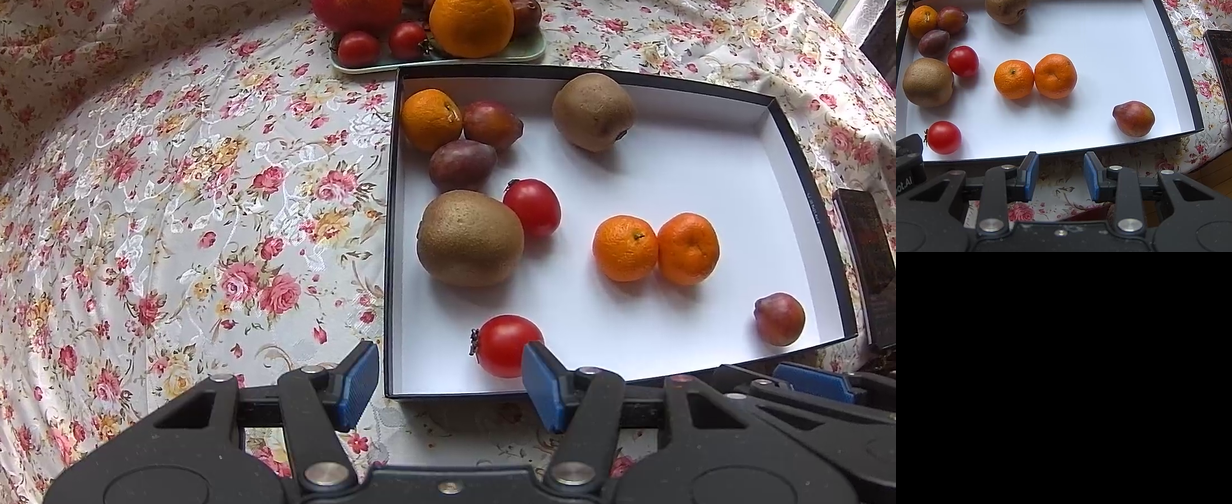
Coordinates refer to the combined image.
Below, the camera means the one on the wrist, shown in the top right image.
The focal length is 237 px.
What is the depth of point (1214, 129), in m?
0.258
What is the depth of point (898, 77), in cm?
22.3
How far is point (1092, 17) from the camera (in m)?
0.288
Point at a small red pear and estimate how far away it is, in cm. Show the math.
Location: (1133, 118)
Opposite edges: (1117, 126), (1152, 111)
Size in pixels = sqrt((1152 - 1117)^2 + (126 - 111)^2) = 38 px
Actual size: about 3.8 cm
Depth = focal length * actual size / size in pixels = 237 * 3.8 / 38 = 23.7 cm
